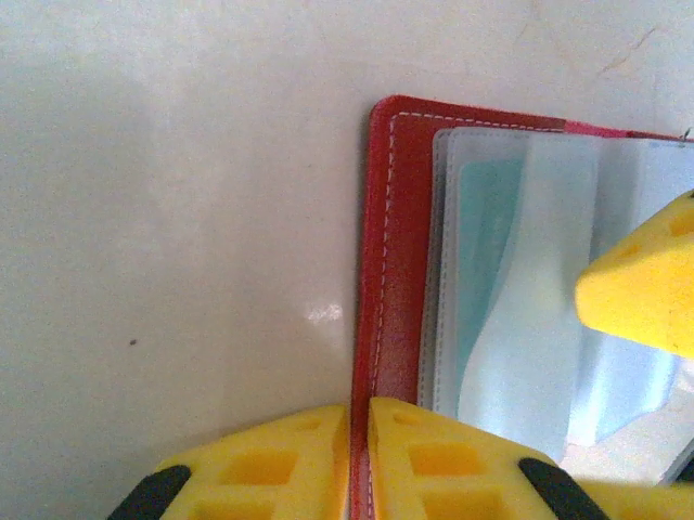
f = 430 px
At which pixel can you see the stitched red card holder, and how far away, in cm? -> (396, 249), 9 centimeters
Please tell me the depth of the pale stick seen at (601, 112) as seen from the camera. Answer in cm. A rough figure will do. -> not in view
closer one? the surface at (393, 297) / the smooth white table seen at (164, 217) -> the smooth white table seen at (164, 217)
